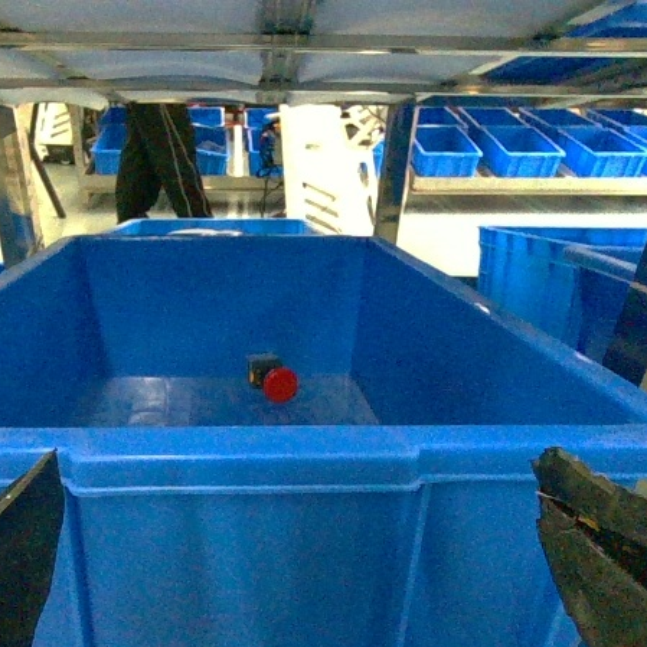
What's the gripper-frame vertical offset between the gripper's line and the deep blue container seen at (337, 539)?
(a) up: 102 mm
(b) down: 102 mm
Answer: b
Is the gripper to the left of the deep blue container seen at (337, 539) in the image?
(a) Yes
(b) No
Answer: a
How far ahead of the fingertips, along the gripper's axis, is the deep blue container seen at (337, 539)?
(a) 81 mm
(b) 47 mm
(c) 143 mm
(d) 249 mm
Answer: a
